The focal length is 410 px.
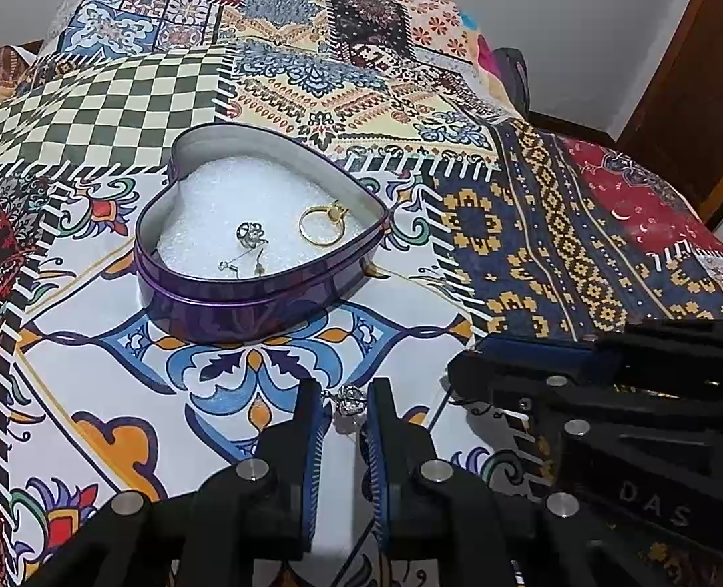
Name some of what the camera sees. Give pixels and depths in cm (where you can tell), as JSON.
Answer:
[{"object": "small silver pendant", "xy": [350, 401], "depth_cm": 14.1}, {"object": "gold ring", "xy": [323, 224]}, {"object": "purple heart-shaped tin", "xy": [186, 293], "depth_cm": 12.4}]

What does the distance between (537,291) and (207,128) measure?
18.9 cm

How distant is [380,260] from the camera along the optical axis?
201 millimetres

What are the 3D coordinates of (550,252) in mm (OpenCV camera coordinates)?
(120, -26, 241)

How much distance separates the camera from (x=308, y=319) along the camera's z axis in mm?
163

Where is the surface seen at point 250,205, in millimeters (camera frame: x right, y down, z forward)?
(-47, -37, 166)

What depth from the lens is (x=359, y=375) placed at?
15.0cm

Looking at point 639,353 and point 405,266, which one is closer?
point 639,353

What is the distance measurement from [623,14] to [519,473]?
2110 mm

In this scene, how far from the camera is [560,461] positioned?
0.086 meters

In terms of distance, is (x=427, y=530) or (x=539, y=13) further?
(x=539, y=13)

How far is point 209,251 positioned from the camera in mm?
144

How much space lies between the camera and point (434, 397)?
0.154 meters

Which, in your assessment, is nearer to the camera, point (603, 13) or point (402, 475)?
point (402, 475)

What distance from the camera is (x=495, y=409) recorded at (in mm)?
157

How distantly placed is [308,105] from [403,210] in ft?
0.287

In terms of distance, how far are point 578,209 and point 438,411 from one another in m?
0.204

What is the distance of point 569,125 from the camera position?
181.7 cm
